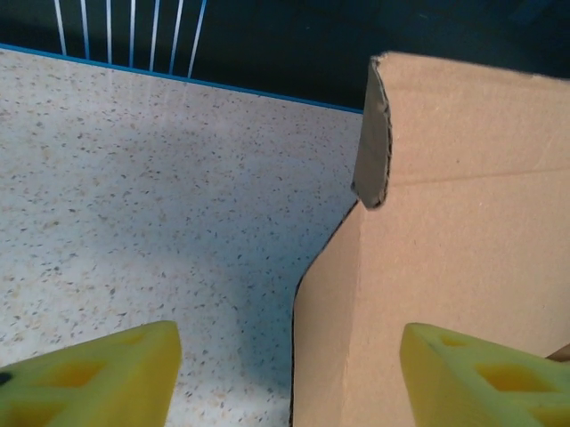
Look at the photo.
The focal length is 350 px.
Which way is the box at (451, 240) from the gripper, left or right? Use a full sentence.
Horizontally, the box at (451, 240) is offset from the gripper to the right.
